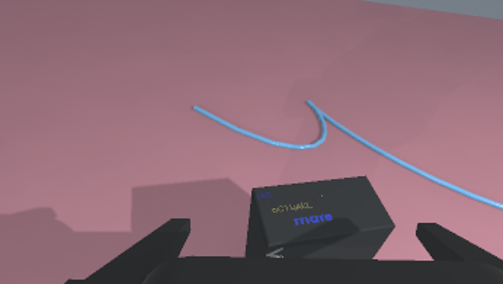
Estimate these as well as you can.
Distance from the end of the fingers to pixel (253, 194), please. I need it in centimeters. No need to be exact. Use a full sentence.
The gap between the jaw tips and pixel (253, 194) is about 4 centimetres.
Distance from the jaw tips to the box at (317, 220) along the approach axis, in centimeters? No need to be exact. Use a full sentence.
Looking down the gripper's axis, the fingertips are behind the box at (317, 220) by 2 centimetres.
